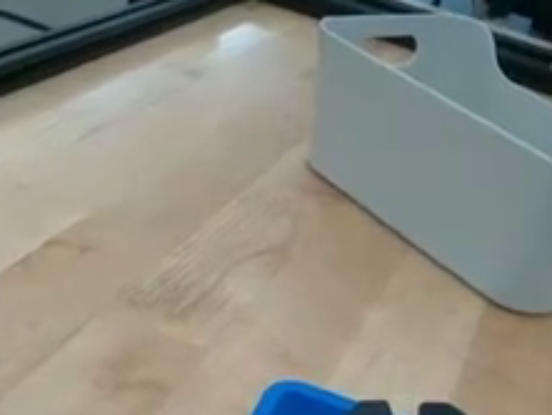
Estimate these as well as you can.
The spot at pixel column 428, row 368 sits 13.6 in from the camera.
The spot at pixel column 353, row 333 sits 14.1 in from the camera.
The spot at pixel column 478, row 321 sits 15.1 in from the camera.
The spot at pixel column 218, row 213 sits 16.8 in from the camera.
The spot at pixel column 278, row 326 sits 13.8 in from the camera.
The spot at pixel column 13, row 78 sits 20.3 in from the camera.
